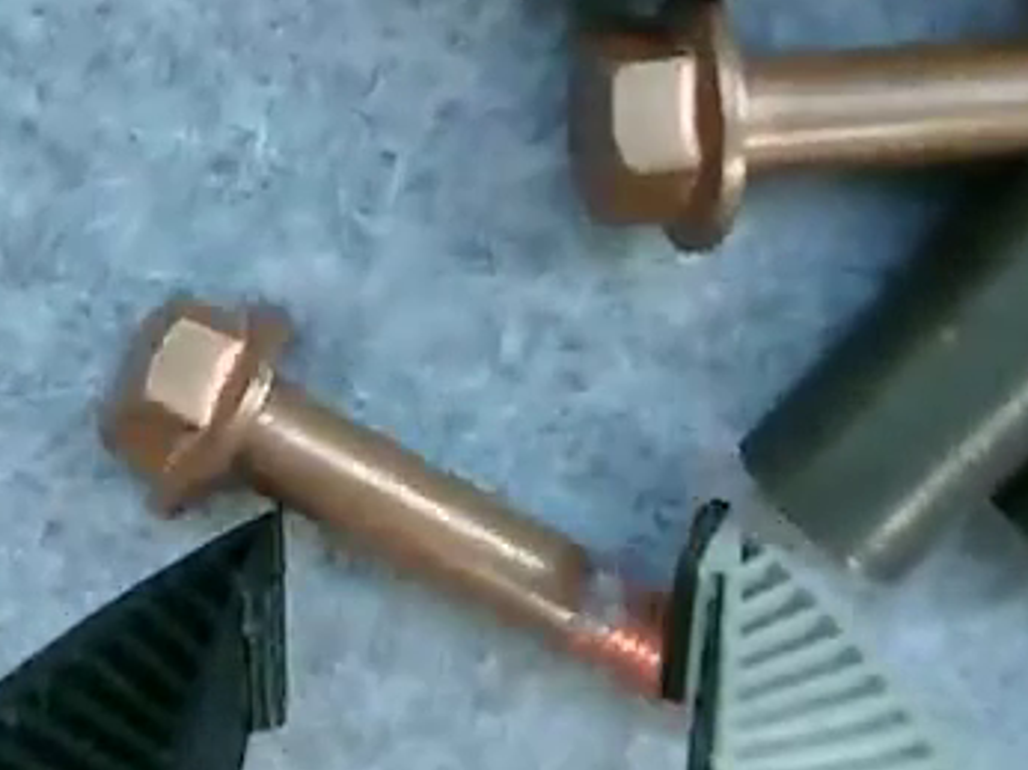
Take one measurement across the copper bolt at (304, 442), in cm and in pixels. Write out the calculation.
Physical size ≈ 4.4 cm
Endpoints: (121, 371), (584, 551)
Apparent size = √((584 − 121)² + (551 − 371)²) = 497 px
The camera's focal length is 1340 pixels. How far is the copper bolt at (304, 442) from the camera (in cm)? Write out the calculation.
Distance = focal length × physical size / apparent size = 1340 × 4.4 / 497 = 11.9 cm
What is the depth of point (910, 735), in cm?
9.5
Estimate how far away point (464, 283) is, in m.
0.112
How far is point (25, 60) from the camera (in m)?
0.106
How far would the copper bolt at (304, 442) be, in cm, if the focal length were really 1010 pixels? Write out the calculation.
Distance = focal length × physical size / apparent size = 1010 × 4.4 / 497 = 8.9 cm
